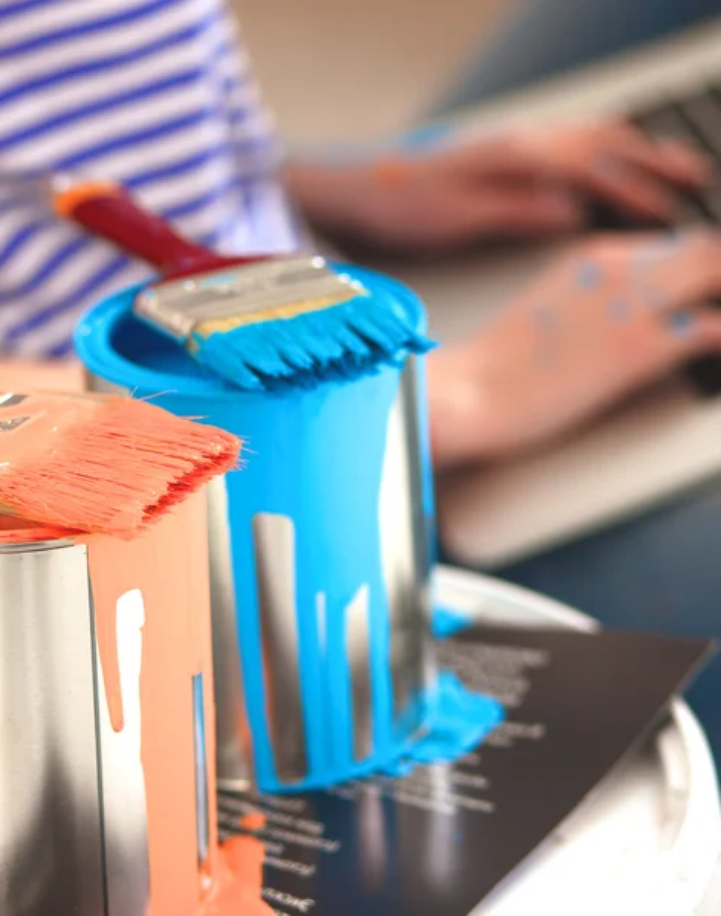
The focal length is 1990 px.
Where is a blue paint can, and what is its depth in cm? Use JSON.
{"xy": [304, 553], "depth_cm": 61.4}
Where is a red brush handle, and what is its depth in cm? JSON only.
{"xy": [136, 229], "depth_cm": 71.1}
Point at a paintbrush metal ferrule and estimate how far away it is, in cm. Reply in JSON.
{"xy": [242, 293], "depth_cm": 61.6}
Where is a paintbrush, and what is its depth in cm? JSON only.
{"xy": [249, 301], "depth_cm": 61.0}
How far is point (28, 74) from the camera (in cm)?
96.5
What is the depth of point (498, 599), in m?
0.751
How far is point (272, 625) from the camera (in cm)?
62.0
